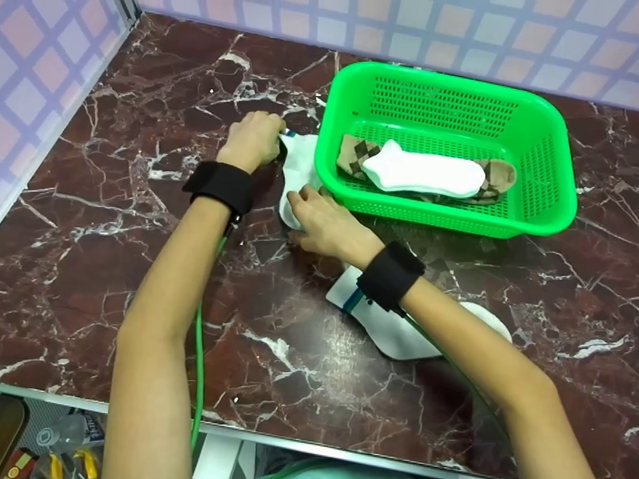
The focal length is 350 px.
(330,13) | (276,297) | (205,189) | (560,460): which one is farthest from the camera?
(330,13)

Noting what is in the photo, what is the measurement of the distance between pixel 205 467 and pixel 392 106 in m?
0.651

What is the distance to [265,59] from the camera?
707mm

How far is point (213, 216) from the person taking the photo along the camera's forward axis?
1.336 ft

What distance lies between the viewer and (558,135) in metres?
0.528

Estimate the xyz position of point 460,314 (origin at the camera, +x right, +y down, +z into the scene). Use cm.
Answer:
(15.3, 8.1, 36.8)

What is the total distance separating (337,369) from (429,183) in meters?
0.307

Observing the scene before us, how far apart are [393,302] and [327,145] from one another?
0.821ft

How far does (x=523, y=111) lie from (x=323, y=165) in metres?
0.371

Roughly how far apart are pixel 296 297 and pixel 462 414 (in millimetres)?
270

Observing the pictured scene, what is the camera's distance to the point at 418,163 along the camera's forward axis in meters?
0.550

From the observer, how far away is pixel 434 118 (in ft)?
2.036

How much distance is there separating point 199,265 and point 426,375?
0.332 metres

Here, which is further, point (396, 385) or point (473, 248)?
point (473, 248)

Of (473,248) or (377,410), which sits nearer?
(377,410)

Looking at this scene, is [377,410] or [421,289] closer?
[421,289]

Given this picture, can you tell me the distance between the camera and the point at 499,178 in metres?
0.577

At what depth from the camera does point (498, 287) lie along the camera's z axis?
0.519 m

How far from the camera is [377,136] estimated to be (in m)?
0.632

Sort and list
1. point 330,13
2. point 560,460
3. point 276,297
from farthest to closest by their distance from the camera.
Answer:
1. point 330,13
2. point 276,297
3. point 560,460

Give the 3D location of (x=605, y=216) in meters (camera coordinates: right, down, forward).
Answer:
(0.500, -0.040, 0.579)

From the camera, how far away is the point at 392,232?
0.550m

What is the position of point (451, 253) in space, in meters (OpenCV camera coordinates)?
(0.210, 0.021, 0.540)
